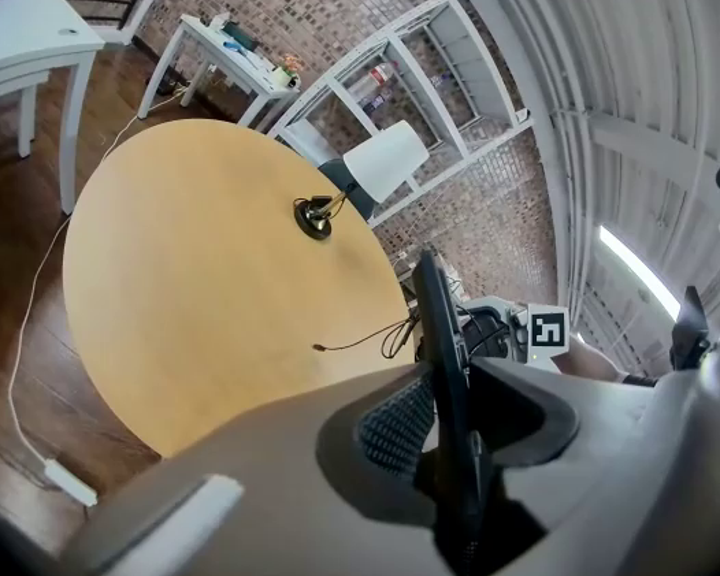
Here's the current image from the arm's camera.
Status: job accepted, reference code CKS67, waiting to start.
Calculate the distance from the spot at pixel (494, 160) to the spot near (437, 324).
243.2 centimeters
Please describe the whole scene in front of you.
I'm looking at a room with a dark wooden floor, brick walls and a white ceiling, seen through a wide, tilted lens. A round, light wood table holds a small lamp with a white shade and a thin black cable. White desks and a white shelf unit stand around it, and part of a person's arm shows at the right.
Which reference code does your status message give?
CKS67
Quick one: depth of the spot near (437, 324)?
8.7 centimeters
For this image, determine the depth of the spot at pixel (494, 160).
162.0 centimeters
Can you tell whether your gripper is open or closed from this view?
No, it isn't clear.
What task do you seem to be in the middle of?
Unclear, perhaps something with the lamp or cable
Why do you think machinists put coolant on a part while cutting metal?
Coolant carries away heat and reduces friction, which helps the cutting tool last longer.
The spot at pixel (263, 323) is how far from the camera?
35.8 centimeters
